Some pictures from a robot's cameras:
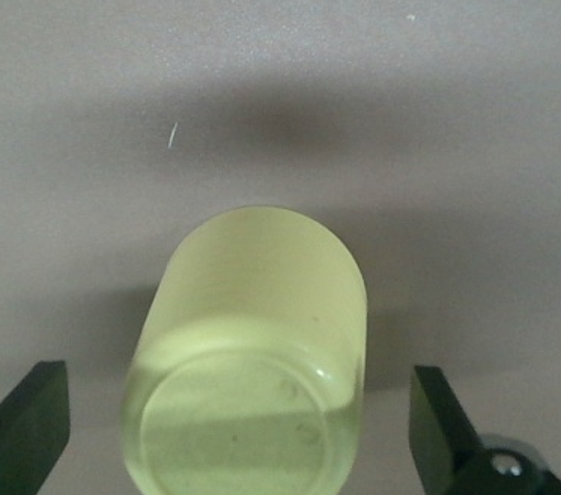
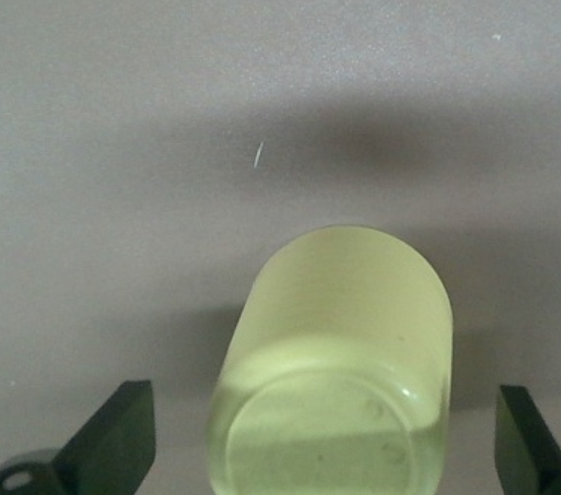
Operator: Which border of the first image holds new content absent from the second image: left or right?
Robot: Right
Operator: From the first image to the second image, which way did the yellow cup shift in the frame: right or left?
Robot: Right
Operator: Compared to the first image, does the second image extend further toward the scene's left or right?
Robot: Left
